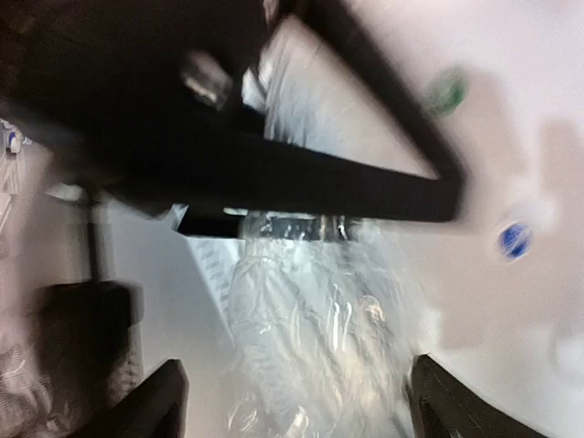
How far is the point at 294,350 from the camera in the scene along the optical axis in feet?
0.88

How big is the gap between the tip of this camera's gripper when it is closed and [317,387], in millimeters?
202

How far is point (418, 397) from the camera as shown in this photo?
86mm

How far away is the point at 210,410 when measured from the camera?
1.009ft

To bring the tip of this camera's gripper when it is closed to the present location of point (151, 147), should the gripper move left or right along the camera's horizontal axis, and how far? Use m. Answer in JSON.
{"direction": "left", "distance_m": 0.024}

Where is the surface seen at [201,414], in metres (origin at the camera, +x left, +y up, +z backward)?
(0.111, -0.238, -0.313)

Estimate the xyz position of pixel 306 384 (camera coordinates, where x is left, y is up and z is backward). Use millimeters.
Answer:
(-12, -158, -266)

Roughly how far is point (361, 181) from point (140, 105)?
4.5cm

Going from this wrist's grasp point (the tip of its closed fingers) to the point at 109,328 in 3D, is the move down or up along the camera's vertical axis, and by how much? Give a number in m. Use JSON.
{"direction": "up", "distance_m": 0.020}

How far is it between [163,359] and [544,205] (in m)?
0.42

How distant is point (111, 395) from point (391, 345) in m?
0.23

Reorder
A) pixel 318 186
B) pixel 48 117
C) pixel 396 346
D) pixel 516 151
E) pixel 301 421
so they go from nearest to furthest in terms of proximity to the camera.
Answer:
pixel 48 117
pixel 318 186
pixel 516 151
pixel 396 346
pixel 301 421

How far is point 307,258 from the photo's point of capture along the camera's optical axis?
10.31 inches

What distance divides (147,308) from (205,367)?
0.10m

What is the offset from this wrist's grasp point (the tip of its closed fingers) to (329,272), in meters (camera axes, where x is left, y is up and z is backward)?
(-0.029, 0.007, -0.164)

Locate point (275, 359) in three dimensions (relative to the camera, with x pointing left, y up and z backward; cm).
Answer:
(1.7, -13.5, -27.5)

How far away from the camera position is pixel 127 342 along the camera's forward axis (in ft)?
0.29

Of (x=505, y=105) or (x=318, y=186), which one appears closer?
(x=318, y=186)

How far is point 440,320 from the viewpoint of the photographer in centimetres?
22.7

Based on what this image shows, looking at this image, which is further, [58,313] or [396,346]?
[396,346]

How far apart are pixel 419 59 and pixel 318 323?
242mm

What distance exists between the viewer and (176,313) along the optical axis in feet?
1.02

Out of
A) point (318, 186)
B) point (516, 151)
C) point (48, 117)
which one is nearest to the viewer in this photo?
point (48, 117)

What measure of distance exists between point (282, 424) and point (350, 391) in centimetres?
9.0

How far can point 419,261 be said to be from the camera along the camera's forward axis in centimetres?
23.1

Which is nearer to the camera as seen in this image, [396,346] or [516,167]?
[516,167]

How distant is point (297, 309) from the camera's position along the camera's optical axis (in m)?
0.27
